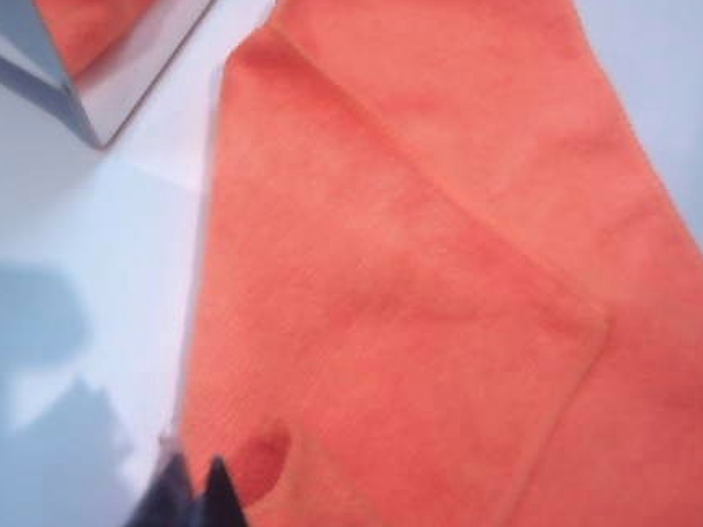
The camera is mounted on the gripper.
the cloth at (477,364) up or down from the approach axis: down
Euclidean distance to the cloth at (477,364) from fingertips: 15.6 cm
